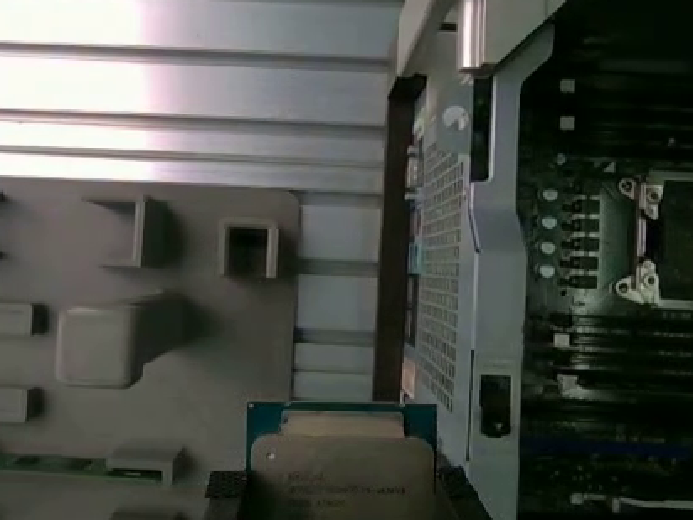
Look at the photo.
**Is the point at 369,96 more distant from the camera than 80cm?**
No.

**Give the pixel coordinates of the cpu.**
342,517

